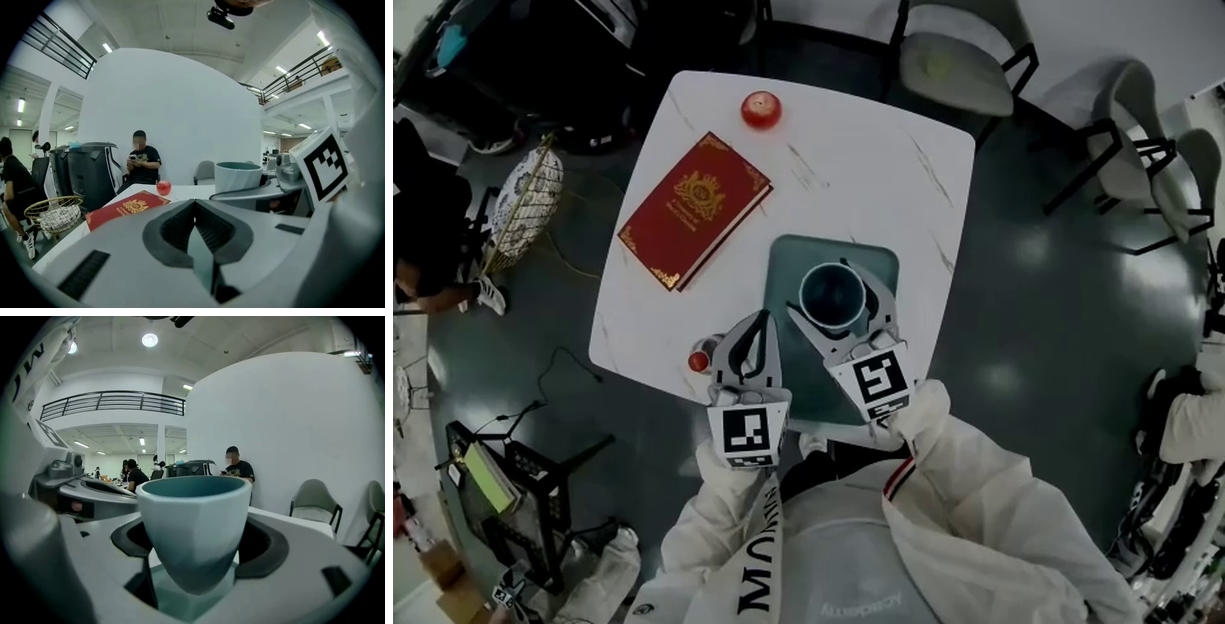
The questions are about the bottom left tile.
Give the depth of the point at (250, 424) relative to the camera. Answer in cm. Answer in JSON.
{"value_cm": 111}
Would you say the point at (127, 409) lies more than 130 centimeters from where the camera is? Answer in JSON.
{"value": true}
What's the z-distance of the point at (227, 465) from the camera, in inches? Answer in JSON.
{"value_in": 61}
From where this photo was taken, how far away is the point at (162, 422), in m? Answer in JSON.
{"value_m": 2.67}
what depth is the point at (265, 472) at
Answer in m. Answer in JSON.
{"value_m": 0.98}
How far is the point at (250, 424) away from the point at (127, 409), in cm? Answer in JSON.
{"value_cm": 333}
